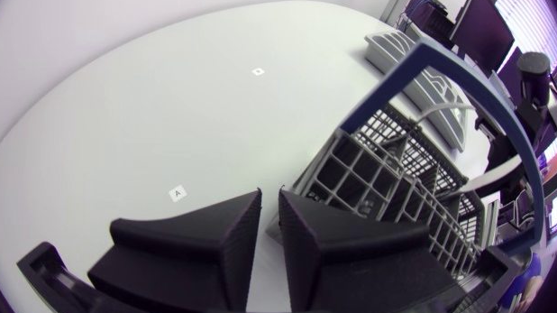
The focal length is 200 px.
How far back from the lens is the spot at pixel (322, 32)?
17.7 in
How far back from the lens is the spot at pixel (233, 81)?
12.0 in
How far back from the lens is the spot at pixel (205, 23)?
14.8 in
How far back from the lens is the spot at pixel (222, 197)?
8.7 in
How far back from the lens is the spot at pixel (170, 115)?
10.0 in
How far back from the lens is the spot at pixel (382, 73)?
16.6 in
